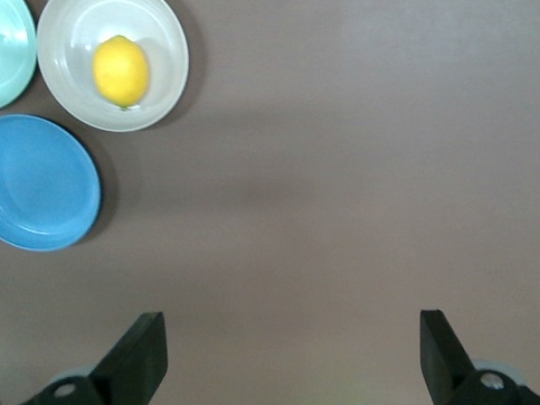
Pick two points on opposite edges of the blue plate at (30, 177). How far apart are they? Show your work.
Physical size ≈ 18.8 cm
Edge pixels: (31, 116), (31, 248)
Apparent size = 248 − 116 = 132 px
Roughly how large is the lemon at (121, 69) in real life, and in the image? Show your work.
Physical size ≈ 7.3 cm
Edge pixels: (99, 92), (142, 49)
Apparent size = √((142 − 99)² + (92 − 49)²) = 61 px
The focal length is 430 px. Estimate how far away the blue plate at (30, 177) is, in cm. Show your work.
Distance = focal length × physical size / apparent size = 430 × 18.8 / 132 = 61.2 cm
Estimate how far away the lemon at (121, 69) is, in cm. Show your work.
Distance = focal length × physical size / apparent size = 430 × 7.3 / 61 = 51.5 cm
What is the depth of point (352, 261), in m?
0.603
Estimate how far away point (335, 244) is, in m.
0.600
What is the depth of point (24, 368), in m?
0.673
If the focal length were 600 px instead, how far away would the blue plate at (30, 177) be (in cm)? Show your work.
Distance = focal length × physical size / apparent size = 600 × 18.8 / 132 = 85.5 cm
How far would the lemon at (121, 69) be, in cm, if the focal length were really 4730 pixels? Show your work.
Distance = focal length × physical size / apparent size = 4730 × 7.3 / 61 = 566.0 cm
